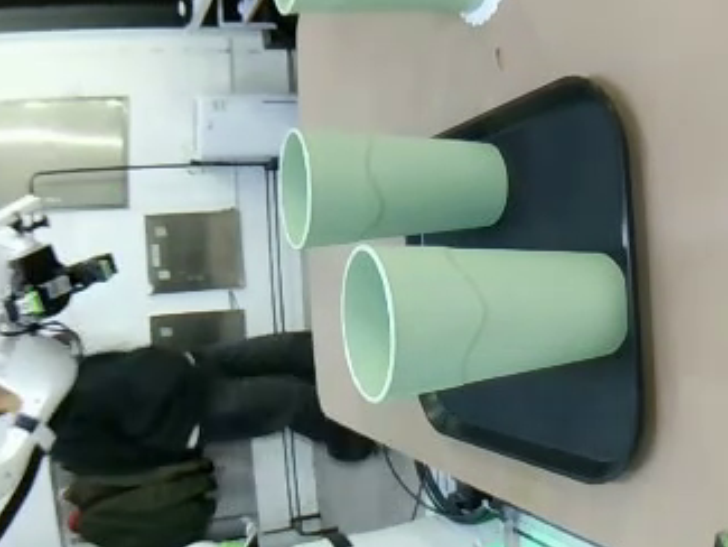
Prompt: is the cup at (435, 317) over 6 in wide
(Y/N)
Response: N

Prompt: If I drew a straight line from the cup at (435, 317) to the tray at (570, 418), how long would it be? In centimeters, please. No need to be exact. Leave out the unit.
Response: 18

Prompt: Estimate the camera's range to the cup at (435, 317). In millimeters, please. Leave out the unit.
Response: 415

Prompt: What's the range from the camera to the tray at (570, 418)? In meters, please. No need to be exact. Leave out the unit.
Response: 0.56

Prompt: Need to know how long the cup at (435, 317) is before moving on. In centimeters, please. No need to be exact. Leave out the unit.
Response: 17

